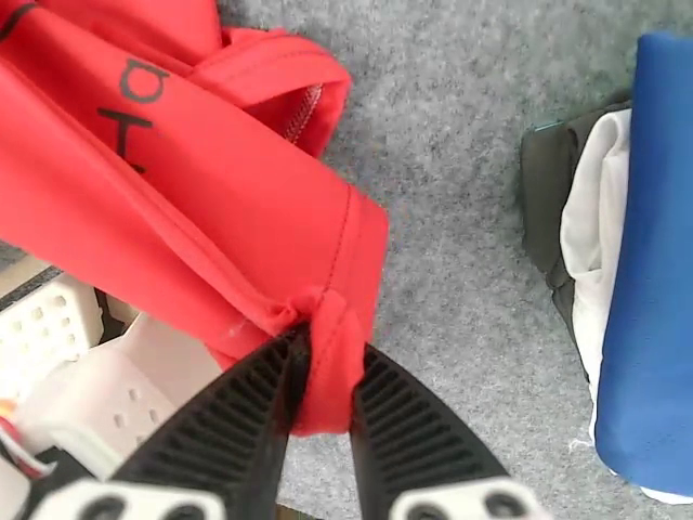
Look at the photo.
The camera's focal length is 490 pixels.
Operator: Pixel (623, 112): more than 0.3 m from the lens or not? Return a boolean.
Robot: false
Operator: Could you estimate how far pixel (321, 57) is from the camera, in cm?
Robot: About 15 cm from the camera.
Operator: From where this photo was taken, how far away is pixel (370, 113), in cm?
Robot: Looks like 19 cm.
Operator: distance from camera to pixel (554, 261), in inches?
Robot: It's 8 in away.
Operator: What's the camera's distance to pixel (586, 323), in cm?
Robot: Somewhere near 18 cm.
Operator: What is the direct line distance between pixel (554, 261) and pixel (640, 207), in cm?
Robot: About 5 cm, straight-line.
